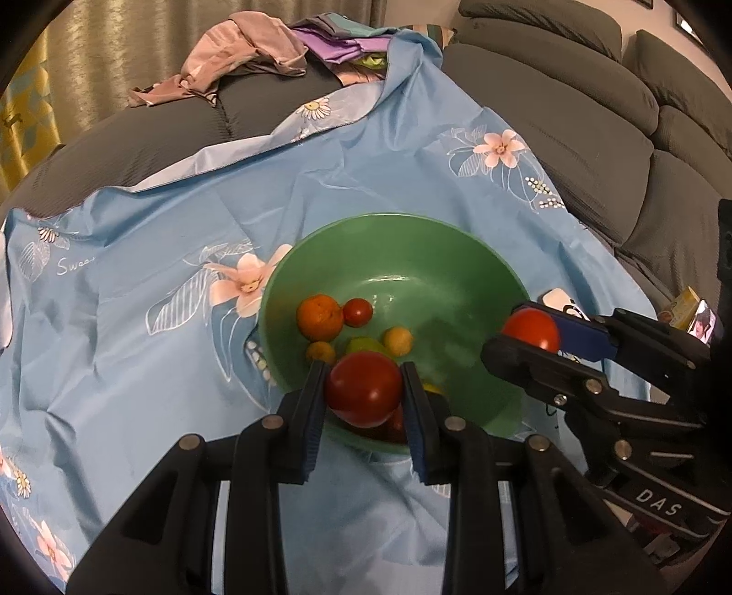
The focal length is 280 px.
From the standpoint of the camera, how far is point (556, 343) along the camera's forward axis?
3.95 inches

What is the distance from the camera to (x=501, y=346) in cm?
9.8

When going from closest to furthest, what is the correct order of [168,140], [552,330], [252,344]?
[552,330] < [252,344] < [168,140]

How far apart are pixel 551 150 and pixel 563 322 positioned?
0.604 m

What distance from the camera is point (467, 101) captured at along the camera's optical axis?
515mm

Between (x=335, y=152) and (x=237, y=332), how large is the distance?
359mm

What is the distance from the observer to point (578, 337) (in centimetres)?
10.4

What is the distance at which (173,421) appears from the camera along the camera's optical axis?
7.56 inches

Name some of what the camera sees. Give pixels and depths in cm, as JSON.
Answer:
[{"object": "yellowish fruit", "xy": [397, 340], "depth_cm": 23.5}, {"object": "large red tomato", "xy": [364, 394], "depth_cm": 9.7}, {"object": "small red tomato", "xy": [358, 312], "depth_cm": 25.4}, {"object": "grey sofa", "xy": [572, 115], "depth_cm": 44.3}, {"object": "green bowl", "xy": [394, 221], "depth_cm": 25.8}, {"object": "blue floral cloth", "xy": [137, 284], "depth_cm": 27.3}]

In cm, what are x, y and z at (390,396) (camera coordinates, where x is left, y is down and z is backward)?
(-0.9, 3.6, -10.0)

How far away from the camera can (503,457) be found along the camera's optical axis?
2.55 inches

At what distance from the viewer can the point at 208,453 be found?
0.064 metres

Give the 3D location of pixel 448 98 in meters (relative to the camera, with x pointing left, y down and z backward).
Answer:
(-0.193, -0.478, -0.521)

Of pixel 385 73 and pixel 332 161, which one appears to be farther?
pixel 385 73

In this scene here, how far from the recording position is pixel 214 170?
0.419 meters

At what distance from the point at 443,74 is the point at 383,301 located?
0.617 m

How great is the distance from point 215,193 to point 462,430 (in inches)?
18.77

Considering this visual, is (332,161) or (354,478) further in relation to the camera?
(332,161)
